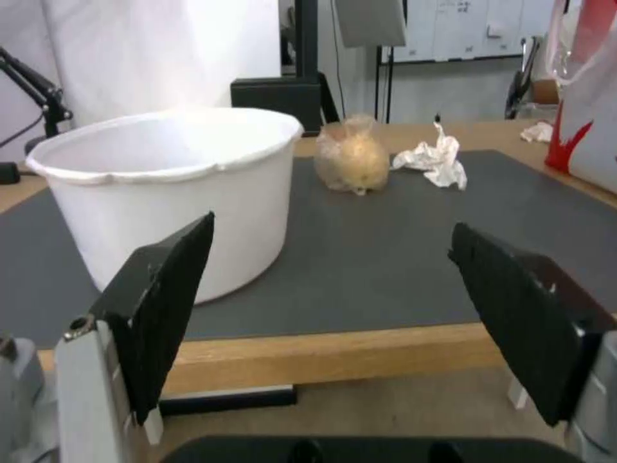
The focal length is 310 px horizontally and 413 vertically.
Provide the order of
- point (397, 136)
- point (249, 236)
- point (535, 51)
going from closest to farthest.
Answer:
point (249, 236) < point (397, 136) < point (535, 51)

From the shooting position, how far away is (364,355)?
22.1cm

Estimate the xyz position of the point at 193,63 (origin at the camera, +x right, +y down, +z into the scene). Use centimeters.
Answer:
(-29.2, -32.4, 78.7)

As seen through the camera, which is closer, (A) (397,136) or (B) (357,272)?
(B) (357,272)

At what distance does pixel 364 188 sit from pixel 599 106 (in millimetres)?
315

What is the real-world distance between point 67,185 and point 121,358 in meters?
0.172

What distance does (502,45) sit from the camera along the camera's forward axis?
9.418 feet

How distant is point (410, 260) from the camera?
29.5cm

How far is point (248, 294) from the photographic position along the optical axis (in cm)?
26.2

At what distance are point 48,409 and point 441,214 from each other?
371mm

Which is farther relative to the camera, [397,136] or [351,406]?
[351,406]

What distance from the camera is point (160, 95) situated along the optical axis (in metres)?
0.804

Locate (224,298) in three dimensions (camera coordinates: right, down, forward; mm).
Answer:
(-70, 41, 258)

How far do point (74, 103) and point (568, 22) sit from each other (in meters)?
1.023

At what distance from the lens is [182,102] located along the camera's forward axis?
80.8 centimetres

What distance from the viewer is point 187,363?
21.5 centimetres

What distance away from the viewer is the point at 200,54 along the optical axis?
0.783m

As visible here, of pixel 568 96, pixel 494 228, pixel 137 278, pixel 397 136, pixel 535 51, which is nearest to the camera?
pixel 137 278

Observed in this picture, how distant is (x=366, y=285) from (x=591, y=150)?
392 mm

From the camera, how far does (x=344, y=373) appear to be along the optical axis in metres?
0.225

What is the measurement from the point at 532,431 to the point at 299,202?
3.660 feet

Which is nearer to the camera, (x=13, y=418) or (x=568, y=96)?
(x=13, y=418)

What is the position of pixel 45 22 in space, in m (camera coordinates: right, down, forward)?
(-0.629, -0.378, 0.735)
